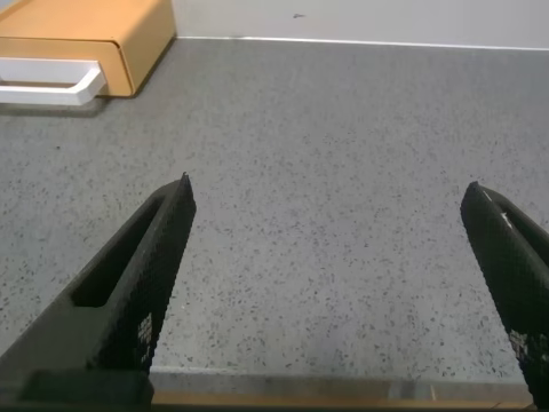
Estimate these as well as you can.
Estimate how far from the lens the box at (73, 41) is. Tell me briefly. I'd say 45.5 centimetres.
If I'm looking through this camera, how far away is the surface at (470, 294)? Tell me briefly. Estimated at 28.0 centimetres.
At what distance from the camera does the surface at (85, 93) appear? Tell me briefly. The depth is 44.7 centimetres.
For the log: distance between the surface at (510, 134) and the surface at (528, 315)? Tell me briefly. About 42.9 centimetres, straight-line.
